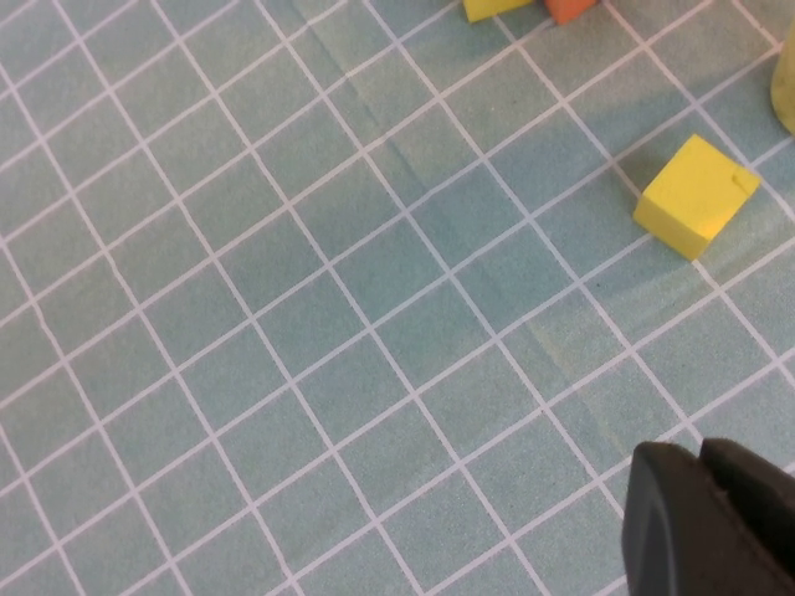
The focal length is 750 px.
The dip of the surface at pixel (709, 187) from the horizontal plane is 2 degrees.
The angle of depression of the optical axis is 74 degrees.
